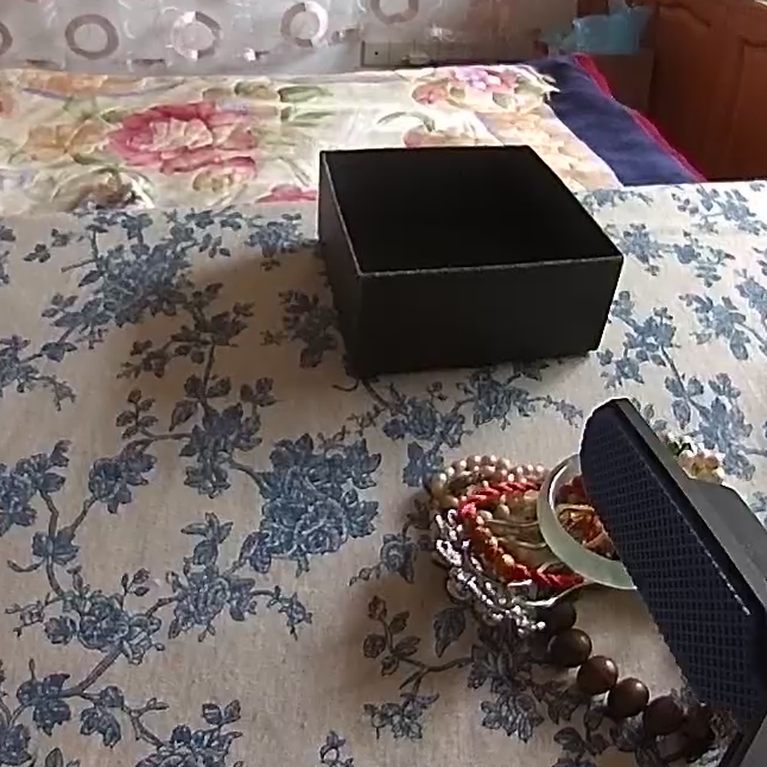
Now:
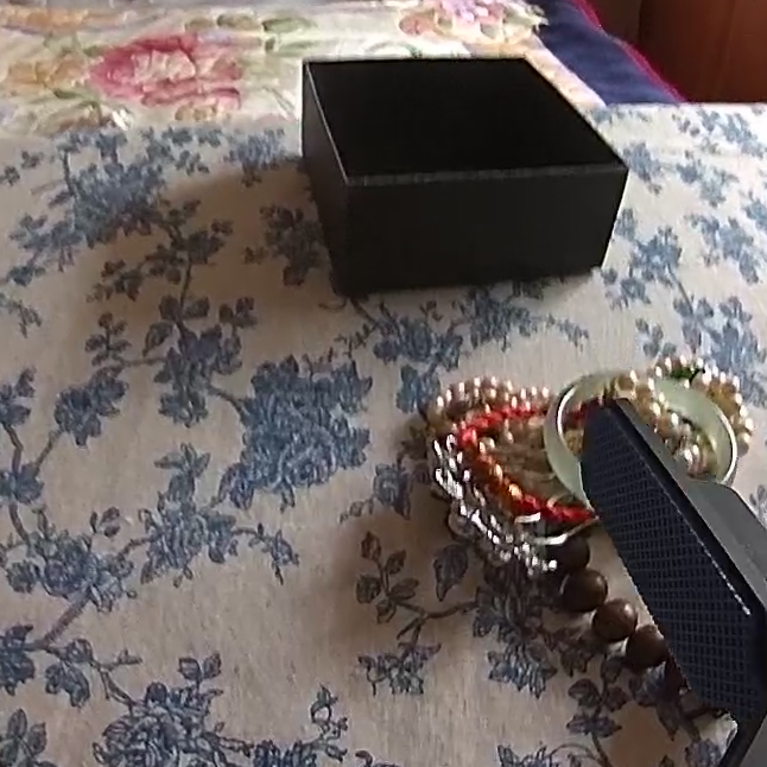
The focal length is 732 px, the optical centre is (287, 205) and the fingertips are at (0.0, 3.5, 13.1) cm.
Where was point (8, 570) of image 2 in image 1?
[46, 624]
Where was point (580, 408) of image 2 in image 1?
[572, 482]
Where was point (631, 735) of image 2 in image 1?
out of view
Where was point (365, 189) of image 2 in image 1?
[376, 280]
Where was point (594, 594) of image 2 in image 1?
[578, 651]
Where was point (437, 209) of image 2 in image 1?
[443, 300]
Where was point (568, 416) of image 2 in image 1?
[560, 490]
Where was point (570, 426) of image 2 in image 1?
[562, 500]
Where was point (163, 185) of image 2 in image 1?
[187, 268]
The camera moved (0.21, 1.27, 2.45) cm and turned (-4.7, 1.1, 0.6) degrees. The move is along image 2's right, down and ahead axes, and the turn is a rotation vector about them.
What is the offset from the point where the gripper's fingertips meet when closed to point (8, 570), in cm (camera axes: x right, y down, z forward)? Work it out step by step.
Match in image 1: (46, 624)
Lens distortion: significant, but it mostly cancels in the depth
With the camera's turn undone = (46, 624) rotated by (4.7, -1.1, -0.6) degrees = (45, 552)
Shift in x = 45 - 8 = 37 px
Pixels from centre = 45 - 287 = -242 px
Depth = (focal length * move right - pixels from centre * move ahead) / shift = (732 * 0.21 - (-242) * 2.45) / 37 = (153.72 - (-592.9)) / 37 = 746.62 / 37 = 20.2 cm
Right of the camera ~ -9.0 cm
Down from the camera ~ 11.7 cm
Offset = (right, down, depth) - fingertips = (-9.0, 11.7, 20.2) - (0.0, 3.5, 13.1) = (-9.0, 8.2, 7.1) cm
Between the fingers? no
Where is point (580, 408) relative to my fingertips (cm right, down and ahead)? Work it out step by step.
Match in image 1: (572, 482)
Lens distortion: too large to triangulate
Estimated depth ~ 23.4 cm
Right of the camera ~ 10.2 cm
Down from the camera ~ 7.1 cm
Offset = (right, down, depth) - fingertips = (10.2, 7.1, 23.4) - (0.0, 3.5, 13.1) = (10.2, 3.6, 10.3) cm
Between the fingers? no
